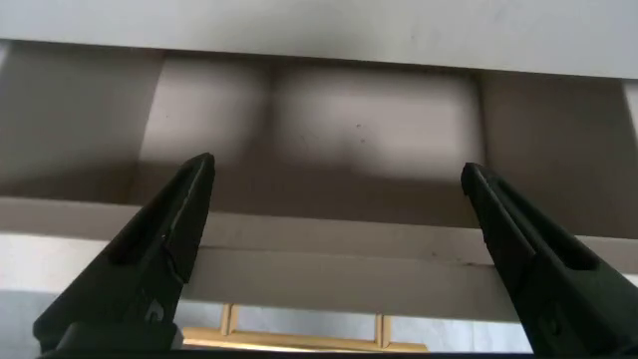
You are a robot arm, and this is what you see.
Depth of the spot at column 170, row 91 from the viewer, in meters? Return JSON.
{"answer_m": 0.341}
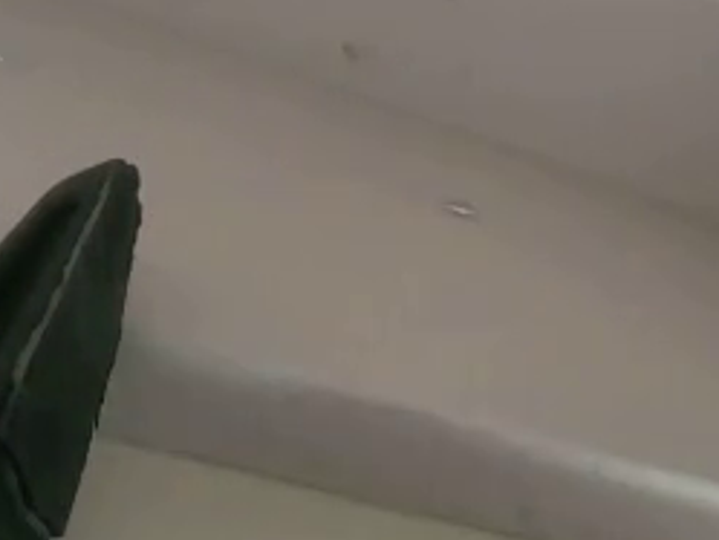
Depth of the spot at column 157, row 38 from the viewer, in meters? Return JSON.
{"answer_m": 0.237}
